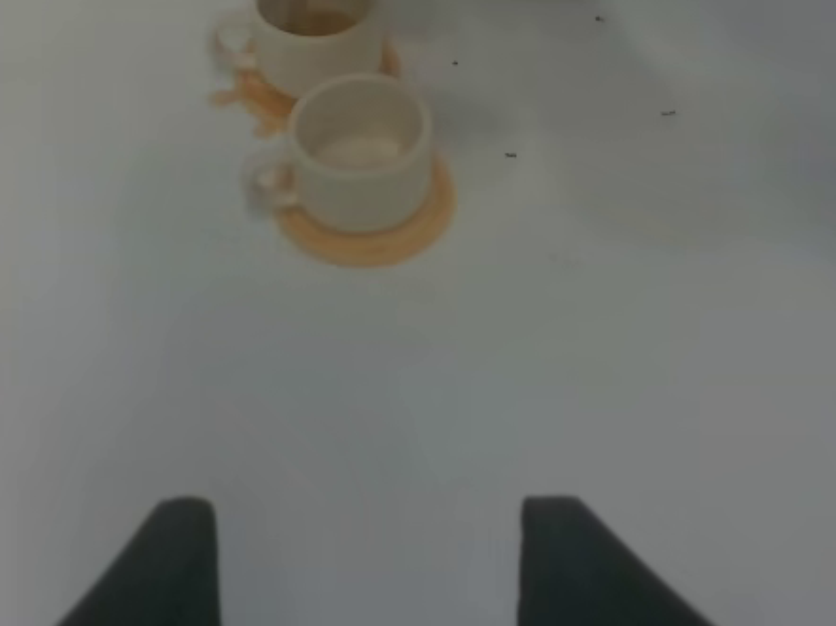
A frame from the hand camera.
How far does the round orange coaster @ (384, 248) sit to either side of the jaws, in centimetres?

right by 1.0 cm

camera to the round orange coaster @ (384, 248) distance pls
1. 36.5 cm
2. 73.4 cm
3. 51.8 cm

1

